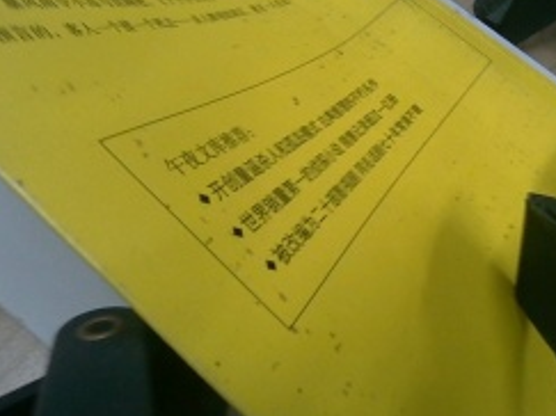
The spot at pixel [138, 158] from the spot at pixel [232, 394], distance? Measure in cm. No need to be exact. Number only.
4
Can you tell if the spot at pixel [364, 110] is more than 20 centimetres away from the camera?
No.
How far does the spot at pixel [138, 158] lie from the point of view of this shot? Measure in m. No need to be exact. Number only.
0.08
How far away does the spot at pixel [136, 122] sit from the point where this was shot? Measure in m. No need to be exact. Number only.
0.09
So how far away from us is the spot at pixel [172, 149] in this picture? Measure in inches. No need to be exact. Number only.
3
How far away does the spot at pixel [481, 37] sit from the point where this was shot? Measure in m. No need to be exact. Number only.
0.16
